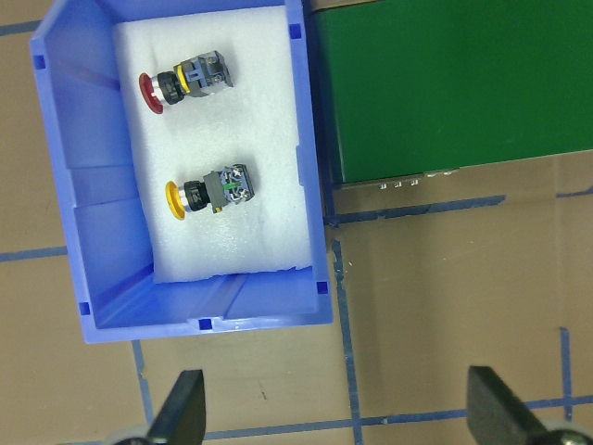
From fingertips to the bin at [84, 213], what's the distance? Use a full sentence.
The bin at [84, 213] lies roughly 27 cm from the fingertips.
